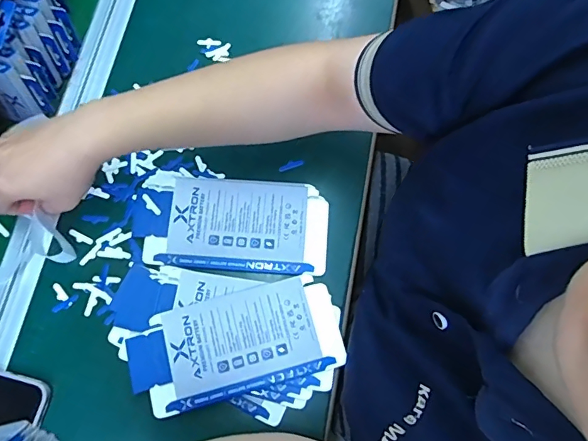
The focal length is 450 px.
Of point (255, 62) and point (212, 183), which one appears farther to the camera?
point (212, 183)

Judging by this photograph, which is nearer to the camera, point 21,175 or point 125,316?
point 21,175

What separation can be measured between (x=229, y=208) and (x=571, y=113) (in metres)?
0.311

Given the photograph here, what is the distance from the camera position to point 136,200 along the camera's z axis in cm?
45.4

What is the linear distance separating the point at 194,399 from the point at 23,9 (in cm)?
39.9

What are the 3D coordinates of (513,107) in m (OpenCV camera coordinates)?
(0.114, -0.059, 0.234)

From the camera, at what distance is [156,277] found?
430mm

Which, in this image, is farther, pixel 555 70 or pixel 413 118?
pixel 413 118

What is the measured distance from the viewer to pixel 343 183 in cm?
45.8

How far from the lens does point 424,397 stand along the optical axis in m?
0.277

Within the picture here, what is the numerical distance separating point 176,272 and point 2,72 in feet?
0.798

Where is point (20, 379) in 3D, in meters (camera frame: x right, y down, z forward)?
(-0.245, 0.142, 0.402)

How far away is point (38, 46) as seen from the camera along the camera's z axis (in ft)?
1.447

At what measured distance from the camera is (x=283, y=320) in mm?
416

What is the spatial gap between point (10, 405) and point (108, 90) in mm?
323

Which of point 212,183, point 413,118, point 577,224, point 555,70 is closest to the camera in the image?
point 577,224

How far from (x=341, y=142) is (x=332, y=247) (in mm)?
113

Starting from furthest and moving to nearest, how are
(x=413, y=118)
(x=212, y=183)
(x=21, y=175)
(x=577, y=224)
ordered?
(x=212, y=183)
(x=21, y=175)
(x=413, y=118)
(x=577, y=224)

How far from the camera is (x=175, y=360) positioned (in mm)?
404

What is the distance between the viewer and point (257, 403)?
1.328 ft

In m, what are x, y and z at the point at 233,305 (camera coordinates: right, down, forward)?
(-0.056, 0.079, 0.419)

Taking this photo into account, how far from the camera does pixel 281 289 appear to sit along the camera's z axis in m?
0.424

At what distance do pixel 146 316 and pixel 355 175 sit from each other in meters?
0.244
